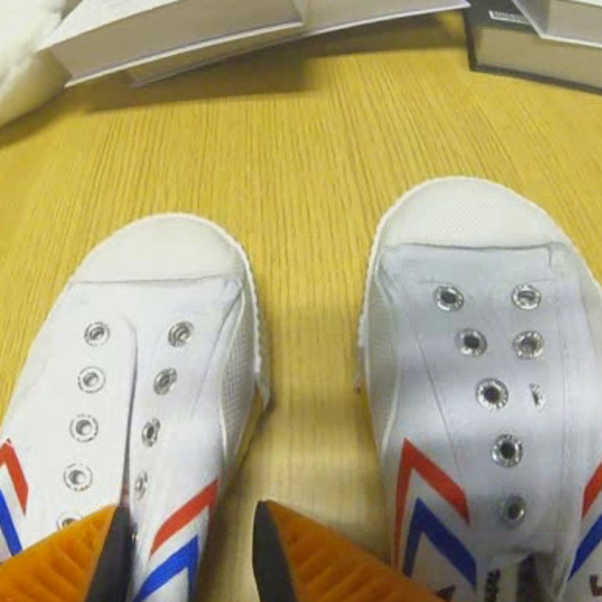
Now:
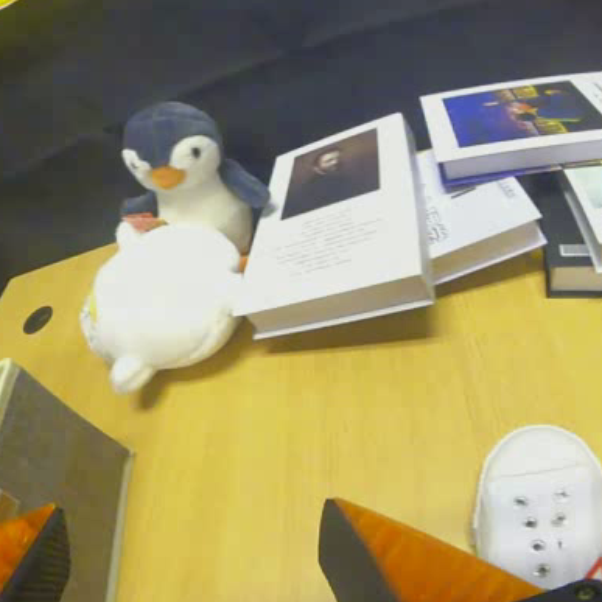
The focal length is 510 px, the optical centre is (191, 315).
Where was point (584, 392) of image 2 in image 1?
[530, 170]
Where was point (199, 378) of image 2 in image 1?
[1, 147]
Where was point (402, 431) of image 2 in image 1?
[247, 195]
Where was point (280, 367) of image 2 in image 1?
[99, 126]
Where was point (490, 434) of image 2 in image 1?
[388, 199]
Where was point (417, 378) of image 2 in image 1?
[280, 134]
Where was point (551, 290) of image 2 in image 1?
[477, 63]
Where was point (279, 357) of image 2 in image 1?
[101, 115]
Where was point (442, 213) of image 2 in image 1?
out of view
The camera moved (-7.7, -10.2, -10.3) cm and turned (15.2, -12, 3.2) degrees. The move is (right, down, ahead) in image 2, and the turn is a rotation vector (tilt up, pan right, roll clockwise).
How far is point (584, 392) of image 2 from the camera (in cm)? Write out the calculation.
Match in image 1: (530, 170)
Lens distortion: too large to triangulate
Depth by eye ≈ 27.6 cm
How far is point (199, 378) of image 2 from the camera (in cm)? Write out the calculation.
Match in image 1: (1, 147)
Lens distortion: too large to triangulate
Depth by eye ≈ 48.5 cm
